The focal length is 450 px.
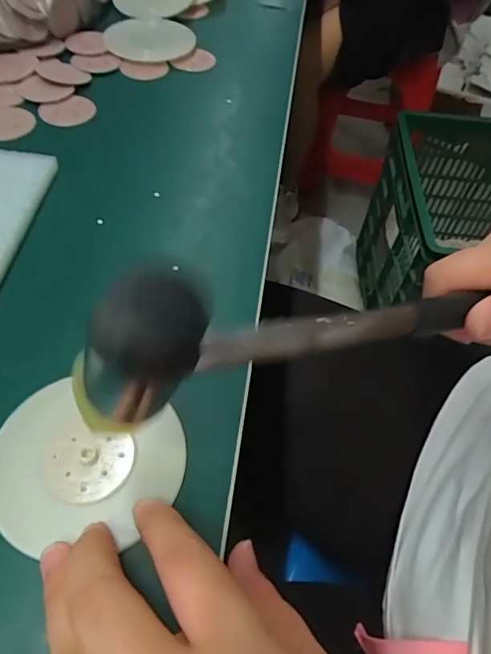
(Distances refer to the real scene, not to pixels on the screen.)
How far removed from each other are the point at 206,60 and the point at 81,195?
0.716 feet

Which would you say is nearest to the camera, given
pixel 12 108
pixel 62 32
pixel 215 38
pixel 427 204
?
pixel 12 108

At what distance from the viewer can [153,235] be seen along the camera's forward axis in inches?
11.97

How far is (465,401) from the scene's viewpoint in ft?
1.119

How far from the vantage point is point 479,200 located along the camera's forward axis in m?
1.184

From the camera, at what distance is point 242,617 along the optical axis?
0.467 feet

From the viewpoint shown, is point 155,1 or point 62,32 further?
point 155,1

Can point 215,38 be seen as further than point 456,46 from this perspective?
No

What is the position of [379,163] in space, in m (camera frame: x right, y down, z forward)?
(0.383, -0.470, 1.295)

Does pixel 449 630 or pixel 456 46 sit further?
pixel 456 46

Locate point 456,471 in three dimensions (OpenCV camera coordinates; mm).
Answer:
(144, 99, 309)

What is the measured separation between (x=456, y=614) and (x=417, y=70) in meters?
1.197

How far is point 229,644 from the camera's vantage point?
135mm

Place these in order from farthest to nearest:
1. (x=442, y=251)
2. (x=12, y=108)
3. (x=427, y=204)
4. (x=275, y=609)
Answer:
1. (x=427, y=204)
2. (x=442, y=251)
3. (x=12, y=108)
4. (x=275, y=609)

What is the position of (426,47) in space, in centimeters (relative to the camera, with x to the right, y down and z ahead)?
(41.5, -64.2, 103.8)

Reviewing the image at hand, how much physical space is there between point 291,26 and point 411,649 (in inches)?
23.28

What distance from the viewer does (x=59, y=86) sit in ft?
1.264

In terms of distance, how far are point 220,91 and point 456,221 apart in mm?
1036

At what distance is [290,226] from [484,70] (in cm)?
94.2

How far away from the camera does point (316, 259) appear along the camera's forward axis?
113.7 cm

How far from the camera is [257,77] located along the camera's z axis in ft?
1.471

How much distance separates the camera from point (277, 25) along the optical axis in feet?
1.685

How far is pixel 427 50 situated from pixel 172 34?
33.44 inches
